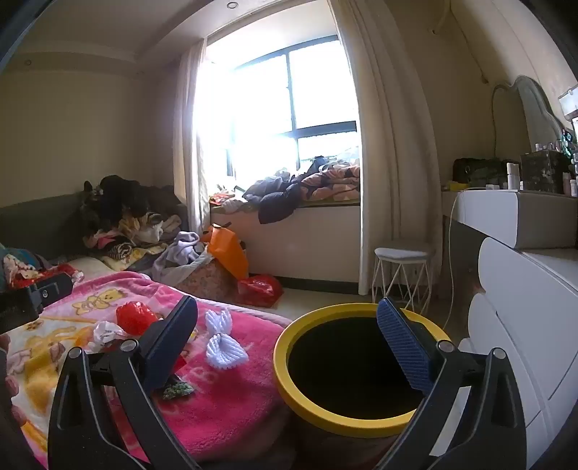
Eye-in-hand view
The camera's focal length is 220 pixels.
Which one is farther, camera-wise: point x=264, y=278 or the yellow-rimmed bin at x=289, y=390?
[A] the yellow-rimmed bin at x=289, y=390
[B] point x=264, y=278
[B]
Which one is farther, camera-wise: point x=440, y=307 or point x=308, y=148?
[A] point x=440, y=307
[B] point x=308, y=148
[B]
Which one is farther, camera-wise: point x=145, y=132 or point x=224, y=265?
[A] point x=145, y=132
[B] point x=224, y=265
[A]
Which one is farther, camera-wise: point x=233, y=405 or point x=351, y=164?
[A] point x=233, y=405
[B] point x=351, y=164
[B]
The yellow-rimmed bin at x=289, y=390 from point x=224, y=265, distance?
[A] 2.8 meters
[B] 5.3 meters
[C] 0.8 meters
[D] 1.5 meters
[D]
